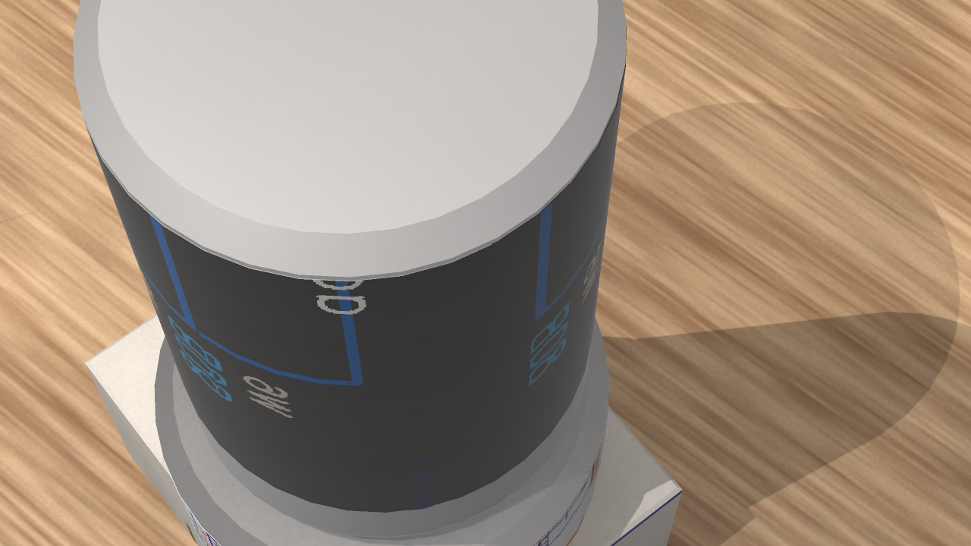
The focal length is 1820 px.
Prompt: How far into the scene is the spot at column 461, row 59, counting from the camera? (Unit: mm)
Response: Roughly 236 mm

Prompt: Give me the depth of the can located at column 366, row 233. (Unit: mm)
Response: Roughly 225 mm

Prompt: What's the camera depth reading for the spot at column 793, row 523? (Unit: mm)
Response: Roughly 416 mm

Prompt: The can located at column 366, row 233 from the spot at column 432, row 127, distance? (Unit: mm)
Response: Roughly 17 mm

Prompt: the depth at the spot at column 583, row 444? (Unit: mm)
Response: Roughly 331 mm

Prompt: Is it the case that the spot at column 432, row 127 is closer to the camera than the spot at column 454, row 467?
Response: Yes

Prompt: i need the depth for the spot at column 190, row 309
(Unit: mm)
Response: Roughly 253 mm

